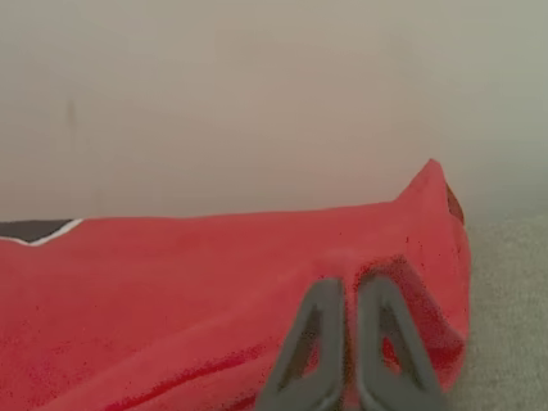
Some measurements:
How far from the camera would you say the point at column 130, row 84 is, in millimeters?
347
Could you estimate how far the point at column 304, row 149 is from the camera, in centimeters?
35.9
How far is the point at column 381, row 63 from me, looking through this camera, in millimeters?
322
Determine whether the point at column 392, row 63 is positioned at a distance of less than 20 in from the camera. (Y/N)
Y
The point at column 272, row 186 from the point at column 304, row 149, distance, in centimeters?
3.3
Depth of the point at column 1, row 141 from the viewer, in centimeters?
38.0
